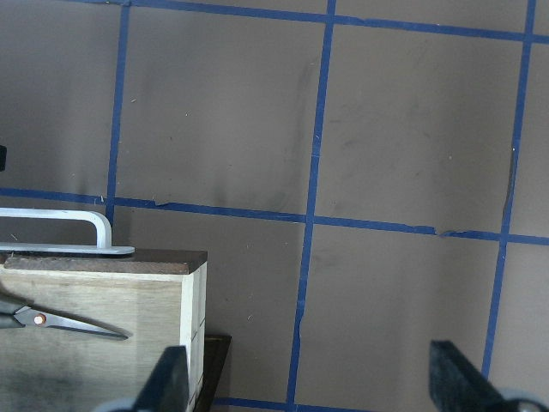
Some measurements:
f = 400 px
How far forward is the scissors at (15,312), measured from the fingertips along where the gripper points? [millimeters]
Estimated 198 millimeters.
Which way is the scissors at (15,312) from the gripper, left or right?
Going by the photo, left.
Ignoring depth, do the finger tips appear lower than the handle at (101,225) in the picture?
Yes.
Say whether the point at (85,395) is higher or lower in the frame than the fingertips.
The point at (85,395) is lower in the frame.
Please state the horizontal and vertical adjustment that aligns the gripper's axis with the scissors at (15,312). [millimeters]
The gripper should go 254 millimeters to the left and 61 millimeters down.
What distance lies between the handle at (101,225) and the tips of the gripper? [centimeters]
Roughly 30.1 centimeters.
